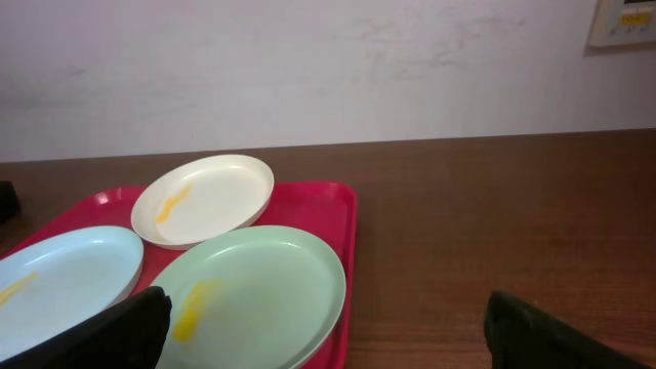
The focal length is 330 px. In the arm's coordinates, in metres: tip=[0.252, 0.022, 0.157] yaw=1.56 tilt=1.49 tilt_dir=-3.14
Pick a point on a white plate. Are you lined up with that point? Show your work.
White plate: pixel (205, 200)
Spot straight below the gripper: below the image
Offset right in the image: about -0.189 m
Offset up in the image: about 0.328 m
Image right, in the arm's axes = (cos(yaw), sin(yaw)) = (cos(1.56), sin(1.56)) = (0.011, 1.000)
Image up, in the arm's axes = (-sin(yaw), cos(yaw)) = (-1.000, 0.011)
Move = offset right * image right + offset up * image up = -0.189 * (0.011, 1.000) + 0.328 * (-1.000, 0.011) = (-0.330, -0.185) m
New position = tip + move = (0.252, 0.022) + (-0.330, -0.185) = (-0.078, -0.163) m
Length of the move = sqrt((-0.330)^2 + (-0.185)^2) = 0.378 m
Lined up (within 0.02 m)? 0.378 >= 0.02, so no
